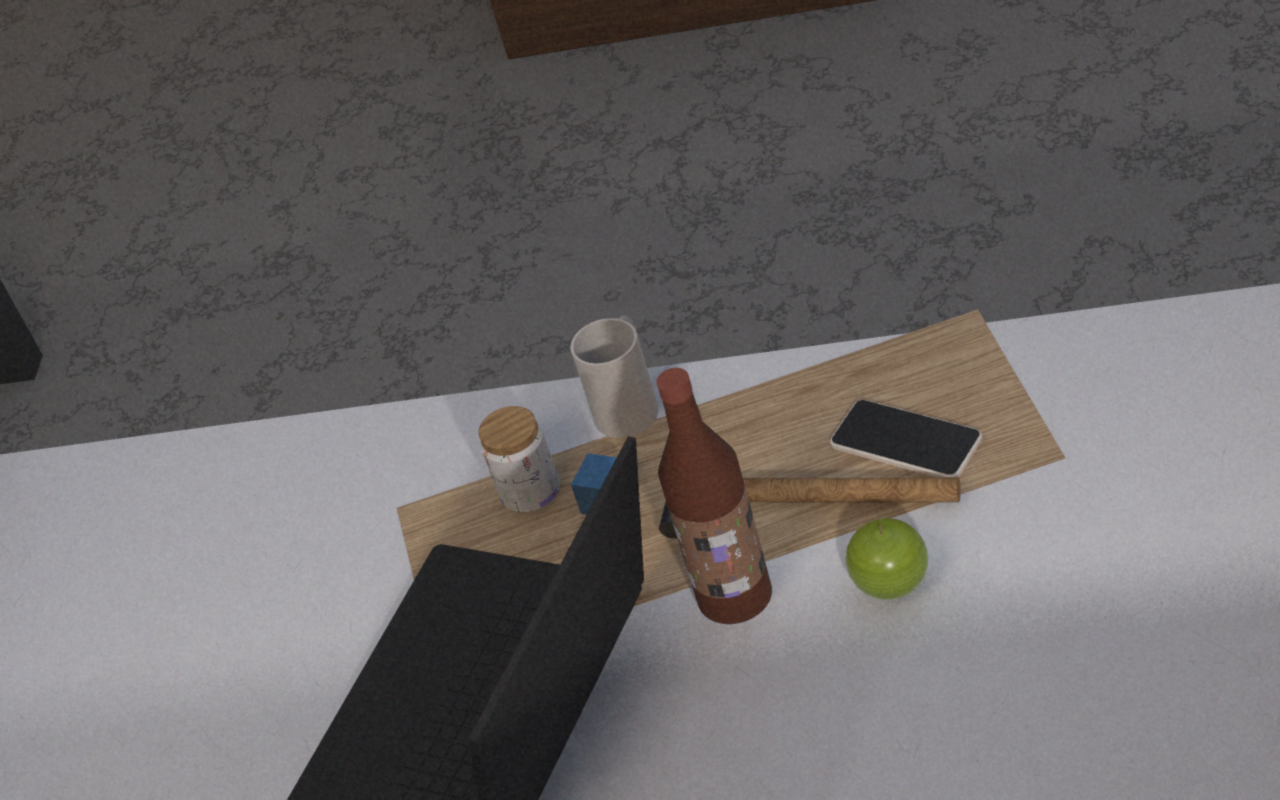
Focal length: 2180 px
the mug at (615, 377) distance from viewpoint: 7.5 feet
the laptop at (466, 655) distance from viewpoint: 7.1 feet
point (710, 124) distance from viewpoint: 12.4 feet
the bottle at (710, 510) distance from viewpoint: 6.7 feet
